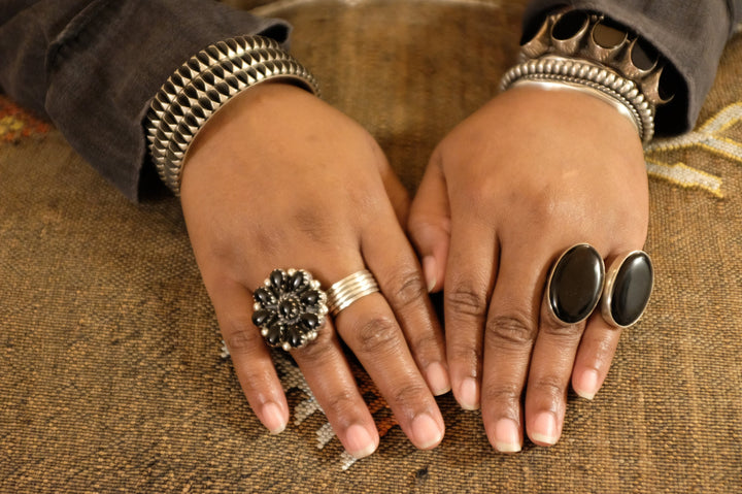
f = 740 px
Tell me the width of the oval onyx ring at <575, 284> in the real world. Use metres. Roughly is fine.
0.02 metres
which is larger the beaded silver cuff at <212, 94> or the oval onyx ring at <575, 284>
the beaded silver cuff
In the real world, how wide is the silver ring setting at <290, 308>, in metres? Roughly is fine.
0.03 metres
